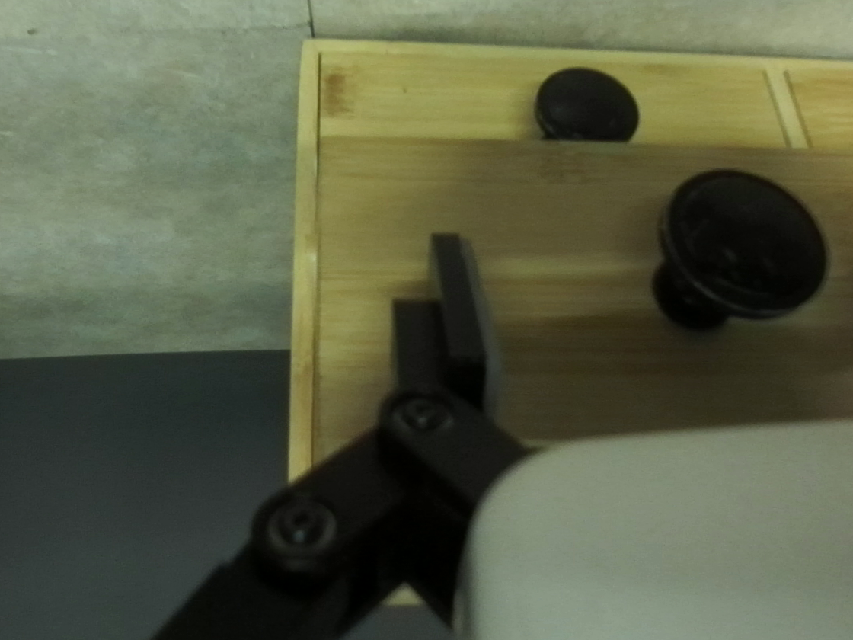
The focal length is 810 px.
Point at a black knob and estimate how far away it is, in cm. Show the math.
Location: (587, 110)
Edges: (535, 102), (637, 106)
Apparent span = sqrt((637 - 535)^2 + (106 - 102)^2) = 102 px
True span: about 3.1 cm
Distance = focal length * true span / apparent span = 810 * 3.1 / 102 = 24.6 cm
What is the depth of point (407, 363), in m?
0.122
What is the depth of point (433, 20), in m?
0.274
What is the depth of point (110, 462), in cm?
54.9
